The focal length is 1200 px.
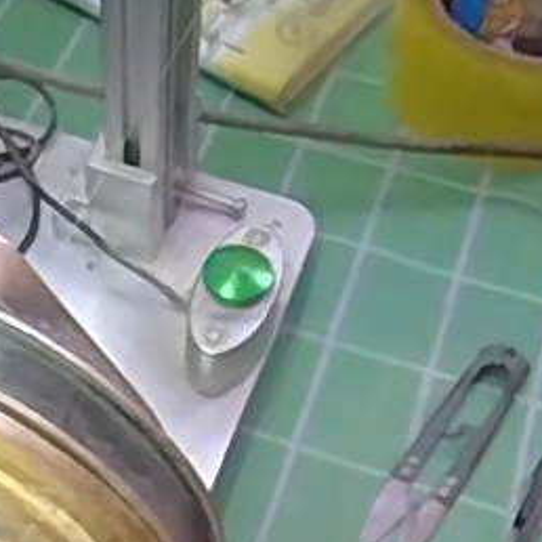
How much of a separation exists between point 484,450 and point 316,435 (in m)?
0.06

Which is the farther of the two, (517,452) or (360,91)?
(360,91)

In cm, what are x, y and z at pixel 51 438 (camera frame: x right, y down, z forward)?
(-3.5, 2.7, 18.9)

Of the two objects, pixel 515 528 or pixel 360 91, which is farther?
pixel 360 91

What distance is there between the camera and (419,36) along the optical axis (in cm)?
48.2

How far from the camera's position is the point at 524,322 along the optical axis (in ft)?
1.51

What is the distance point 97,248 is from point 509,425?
16.1 centimetres

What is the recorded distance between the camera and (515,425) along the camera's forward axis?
431 millimetres

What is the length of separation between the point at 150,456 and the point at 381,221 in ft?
0.95

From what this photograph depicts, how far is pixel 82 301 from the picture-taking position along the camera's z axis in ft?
1.42

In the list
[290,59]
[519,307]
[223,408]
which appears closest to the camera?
[223,408]

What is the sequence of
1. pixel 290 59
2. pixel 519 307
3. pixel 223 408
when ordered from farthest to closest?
pixel 290 59 > pixel 519 307 > pixel 223 408

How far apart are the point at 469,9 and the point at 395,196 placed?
0.08 meters

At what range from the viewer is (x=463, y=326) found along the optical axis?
459 mm

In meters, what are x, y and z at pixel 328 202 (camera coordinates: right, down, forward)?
(0.023, -0.027, 0.487)

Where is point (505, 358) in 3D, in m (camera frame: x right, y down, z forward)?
(0.084, 0.032, 0.438)

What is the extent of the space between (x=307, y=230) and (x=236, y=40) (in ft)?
0.37

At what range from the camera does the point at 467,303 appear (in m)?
0.47

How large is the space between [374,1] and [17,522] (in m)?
0.41

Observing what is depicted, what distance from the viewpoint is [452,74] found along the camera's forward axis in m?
0.48

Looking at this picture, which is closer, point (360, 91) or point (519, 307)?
point (519, 307)

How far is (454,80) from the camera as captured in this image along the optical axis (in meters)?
0.48

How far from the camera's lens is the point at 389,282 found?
469mm
